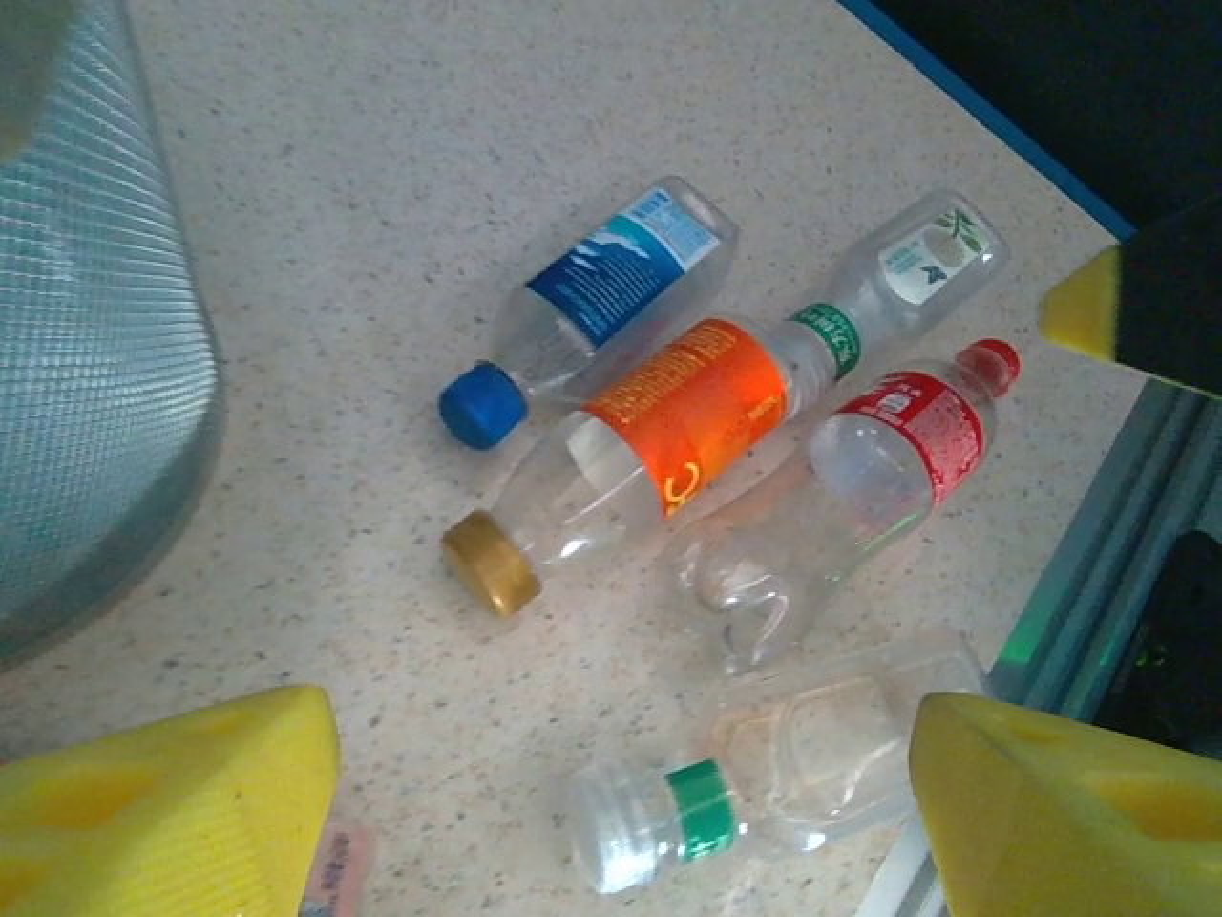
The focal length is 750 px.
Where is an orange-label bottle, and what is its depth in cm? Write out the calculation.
Position in the image: (707, 396)
Endpoints: (655, 355), (735, 457)
Apparent size = √((735 - 655)² + (457 - 355)²) = 130 px
True size ≈ 5.3 cm
Distance from the camera = focal length · true size / apparent size = 750 · 5.3 / 130 = 30.6 cm
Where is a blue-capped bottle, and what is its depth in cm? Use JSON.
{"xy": [600, 306], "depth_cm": 30.3}
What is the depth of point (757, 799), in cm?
25.5
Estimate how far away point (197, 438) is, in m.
0.26
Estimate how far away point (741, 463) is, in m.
0.36
